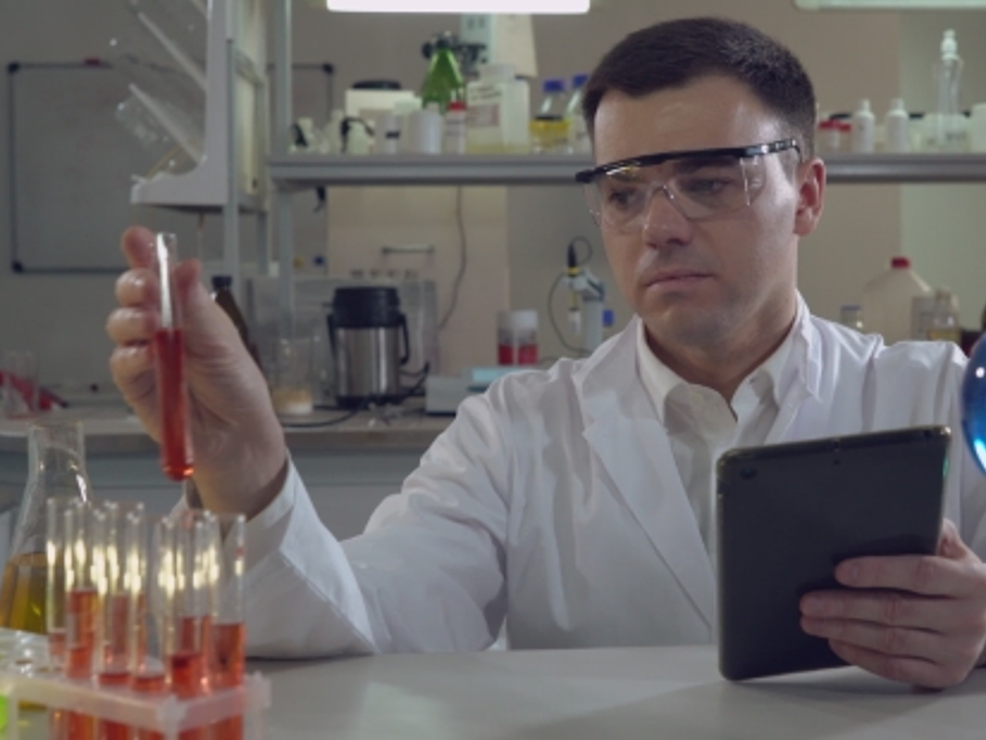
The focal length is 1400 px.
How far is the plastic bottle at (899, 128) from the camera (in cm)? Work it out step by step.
Edge pixels: (897, 97), (897, 153)
True size ≈ 13.6 cm
Size in pixels = 153 - 97 = 56 px
Depth = focal length * true size / size in pixels = 1400 * 13.6 / 56 = 340.0 cm
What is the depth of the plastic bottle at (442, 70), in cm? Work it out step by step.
Edge pixels: (443, 36), (442, 113)
True size ≈ 19.4 cm
Size in pixels = sqrt((443 - 442)^2 + (113 - 36)^2) = 77 px
Depth = focal length * true size / size in pixels = 1400 * 19.4 / 77 = 352.7 cm
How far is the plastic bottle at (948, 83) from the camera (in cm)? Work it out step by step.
Edge pixels: (944, 30), (949, 151)
True size ≈ 29.8 cm
Size in pixels = sqrt((949 - 944)^2 + (151 - 30)^2) = 121 px
Depth = focal length * true size / size in pixels = 1400 * 29.8 / 121 = 344.8 cm
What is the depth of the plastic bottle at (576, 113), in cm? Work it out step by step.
Edge pixels: (576, 73), (579, 153)
True size ≈ 19.6 cm
Size in pixels = sqrt((579 - 576)^2 + (153 - 73)^2) = 80 px
Depth = focal length * true size / size in pixels = 1400 * 19.6 / 80 = 343.0 cm
